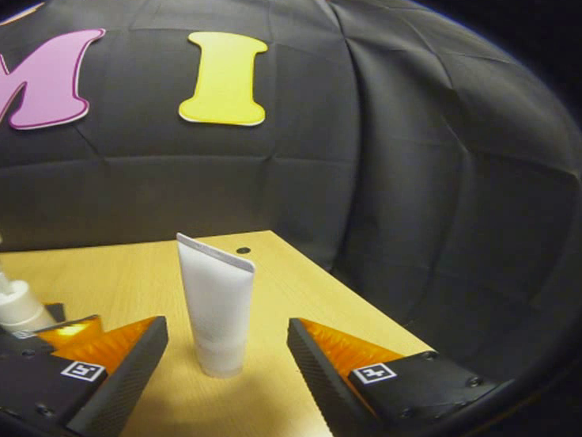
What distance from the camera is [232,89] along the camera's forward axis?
0.40m

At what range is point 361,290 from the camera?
0.70 meters

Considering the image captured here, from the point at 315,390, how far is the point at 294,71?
60.2 cm

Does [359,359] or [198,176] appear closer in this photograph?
[359,359]

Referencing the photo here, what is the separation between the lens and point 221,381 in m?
0.17

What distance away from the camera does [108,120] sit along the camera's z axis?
290 millimetres

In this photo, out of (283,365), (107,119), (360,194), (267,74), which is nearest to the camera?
(283,365)

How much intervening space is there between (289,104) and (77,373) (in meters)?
0.57

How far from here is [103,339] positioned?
7.7cm

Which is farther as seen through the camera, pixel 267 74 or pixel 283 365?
pixel 267 74

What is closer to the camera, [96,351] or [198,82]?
[96,351]

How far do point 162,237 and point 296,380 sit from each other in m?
0.42

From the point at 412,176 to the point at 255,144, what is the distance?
0.43 m

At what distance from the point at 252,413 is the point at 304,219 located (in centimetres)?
53.5

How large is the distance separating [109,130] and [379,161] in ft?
2.12

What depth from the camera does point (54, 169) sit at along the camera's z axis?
25.9 cm

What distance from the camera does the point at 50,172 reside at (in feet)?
0.84

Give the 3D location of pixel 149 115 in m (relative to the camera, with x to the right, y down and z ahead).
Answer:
(-0.230, -0.221, 0.332)

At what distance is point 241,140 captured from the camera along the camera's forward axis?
453 millimetres

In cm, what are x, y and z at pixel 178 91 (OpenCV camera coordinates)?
(-18.0, -27.4, 34.1)

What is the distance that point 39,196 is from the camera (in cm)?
25.7

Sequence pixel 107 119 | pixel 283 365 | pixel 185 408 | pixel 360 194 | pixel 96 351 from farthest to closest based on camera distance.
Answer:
pixel 360 194
pixel 107 119
pixel 283 365
pixel 185 408
pixel 96 351

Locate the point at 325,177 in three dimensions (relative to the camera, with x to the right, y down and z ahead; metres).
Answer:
(0.094, -0.120, 0.613)
